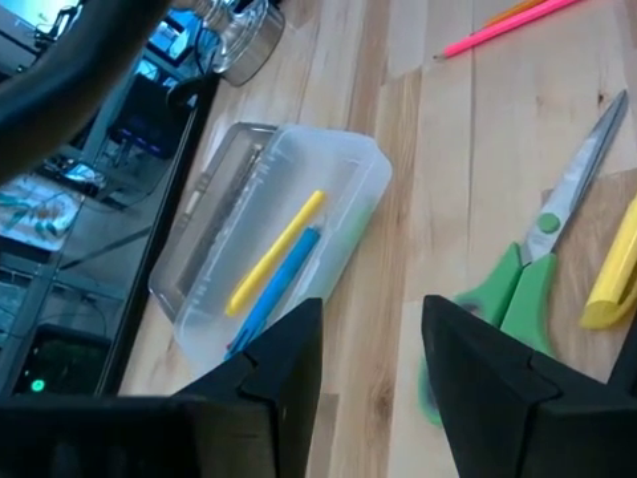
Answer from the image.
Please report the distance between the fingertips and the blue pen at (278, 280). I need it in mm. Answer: roughly 243 mm
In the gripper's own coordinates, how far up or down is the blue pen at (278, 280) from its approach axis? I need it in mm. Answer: down: 90 mm
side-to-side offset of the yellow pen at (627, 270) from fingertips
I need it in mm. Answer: right: 116 mm
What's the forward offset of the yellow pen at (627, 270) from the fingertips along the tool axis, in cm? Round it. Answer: roughly 7 cm
